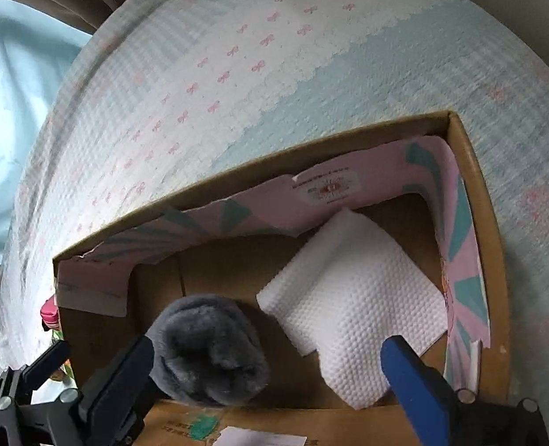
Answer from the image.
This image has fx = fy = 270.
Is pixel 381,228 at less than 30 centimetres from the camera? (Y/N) Y
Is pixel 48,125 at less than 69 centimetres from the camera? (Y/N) Y
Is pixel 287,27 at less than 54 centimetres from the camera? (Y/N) Y
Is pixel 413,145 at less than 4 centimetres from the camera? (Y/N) N
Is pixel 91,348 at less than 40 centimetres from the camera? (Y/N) Y
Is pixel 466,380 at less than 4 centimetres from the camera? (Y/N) N
